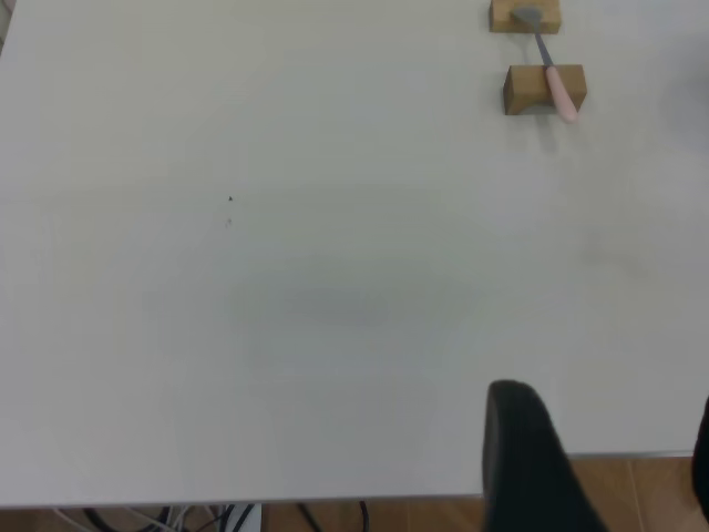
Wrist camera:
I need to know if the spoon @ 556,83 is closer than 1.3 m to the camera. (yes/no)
yes
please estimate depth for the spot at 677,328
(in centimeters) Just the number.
49.4
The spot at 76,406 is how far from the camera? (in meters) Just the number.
0.471
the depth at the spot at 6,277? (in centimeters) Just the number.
51.2
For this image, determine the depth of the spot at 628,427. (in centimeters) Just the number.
46.4
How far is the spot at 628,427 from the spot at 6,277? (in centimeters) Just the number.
46.0
